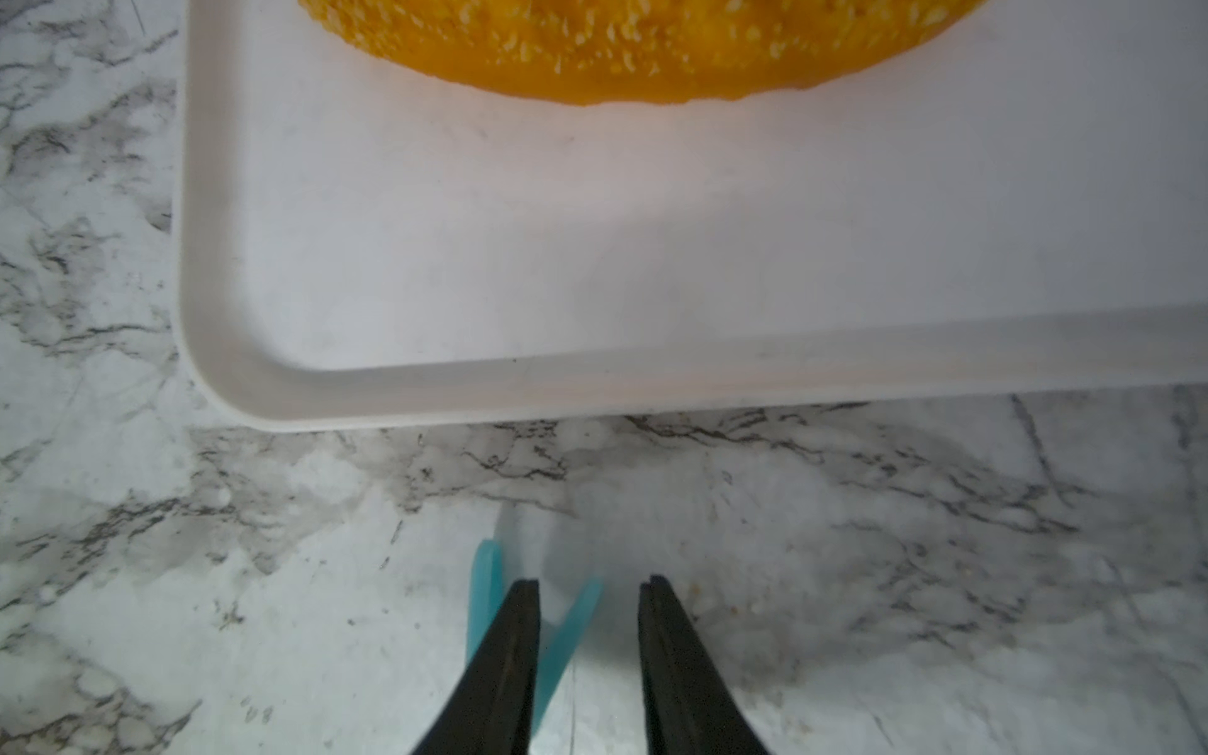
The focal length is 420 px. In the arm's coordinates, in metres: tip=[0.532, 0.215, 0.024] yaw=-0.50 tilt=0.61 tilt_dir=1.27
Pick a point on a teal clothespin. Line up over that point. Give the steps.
Teal clothespin: pixel (488, 559)
Going straight down, the gripper lands at: (595, 594)
Gap right in the image ≈ -0.027 m
Gap up in the image ≈ 0.007 m
Image right, in the arm's axes = (cos(yaw), sin(yaw)) = (cos(-0.50), sin(-0.50)) = (0.878, -0.479)
Image up, in the arm's axes = (-sin(yaw), cos(yaw)) = (0.479, 0.878)
Move = gap right · image right + gap up · image up = -0.027 · (0.878, -0.479) + 0.007 · (0.479, 0.878) = (-0.020, 0.019) m
Target = tip + move = (0.532, 0.215) + (-0.020, 0.019) = (0.512, 0.234) m
Length of the move = √((-0.020)² + 0.019²) = 0.028 m
Already lined up (within 0.02 m)? 0.028 ≥ 0.02, so no
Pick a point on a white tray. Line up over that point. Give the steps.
White tray: pixel (450, 253)
Going straight down, the gripper lands at: (595, 594)
Gap right in the image ≈ -0.038 m
Gap up in the image ≈ 0.080 m
Image right, in the arm's axes = (cos(yaw), sin(yaw)) = (cos(-0.50), sin(-0.50)) = (0.878, -0.479)
Image up, in the arm's axes = (-sin(yaw), cos(yaw)) = (0.479, 0.878)
Move = gap right · image right + gap up · image up = -0.038 · (0.878, -0.479) + 0.080 · (0.479, 0.878) = (0.005, 0.088) m
Target = tip + move = (0.532, 0.215) + (0.005, 0.088) = (0.537, 0.303) m
Length of the move = √(0.005² + 0.088²) = 0.088 m
Already lined up (within 0.02 m)? 0.088 ≥ 0.02, so no
